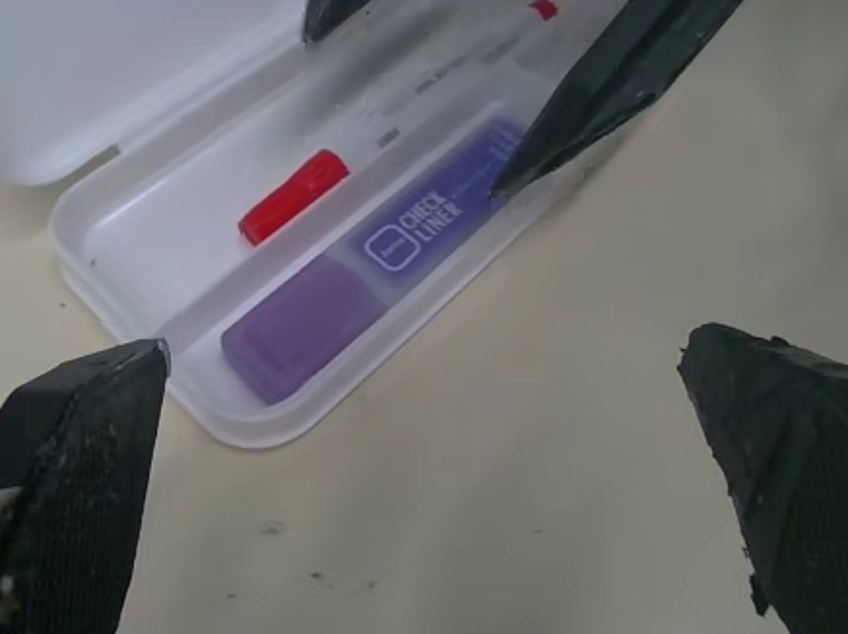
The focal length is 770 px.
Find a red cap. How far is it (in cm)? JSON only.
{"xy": [325, 169], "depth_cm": 21.2}
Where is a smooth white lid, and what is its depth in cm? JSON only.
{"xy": [76, 59], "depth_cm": 19.3}
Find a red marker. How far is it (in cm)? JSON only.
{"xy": [394, 117], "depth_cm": 23.1}
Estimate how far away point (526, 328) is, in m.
0.199
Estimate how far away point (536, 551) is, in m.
0.169
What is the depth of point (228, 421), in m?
0.180
